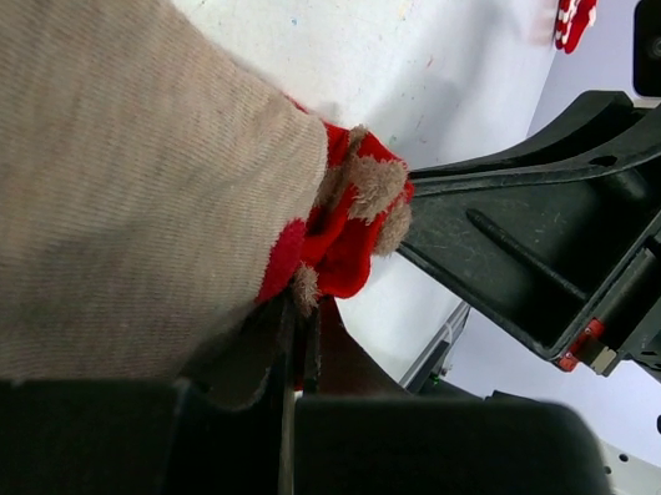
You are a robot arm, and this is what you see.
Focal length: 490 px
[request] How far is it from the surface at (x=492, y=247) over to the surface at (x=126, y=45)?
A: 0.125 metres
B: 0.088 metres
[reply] A
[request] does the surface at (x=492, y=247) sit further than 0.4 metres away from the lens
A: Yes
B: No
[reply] B
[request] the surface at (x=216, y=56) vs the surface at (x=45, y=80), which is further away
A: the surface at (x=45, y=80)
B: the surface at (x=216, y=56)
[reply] B
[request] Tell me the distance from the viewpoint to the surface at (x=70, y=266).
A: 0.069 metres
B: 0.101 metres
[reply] A
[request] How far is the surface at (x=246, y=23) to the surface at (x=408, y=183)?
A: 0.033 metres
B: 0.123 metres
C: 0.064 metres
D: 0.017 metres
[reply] C
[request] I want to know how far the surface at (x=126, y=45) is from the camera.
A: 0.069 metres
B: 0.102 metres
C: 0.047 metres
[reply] A
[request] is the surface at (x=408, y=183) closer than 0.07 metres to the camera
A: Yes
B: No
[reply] B
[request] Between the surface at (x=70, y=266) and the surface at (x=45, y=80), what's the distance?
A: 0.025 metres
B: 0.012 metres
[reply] A
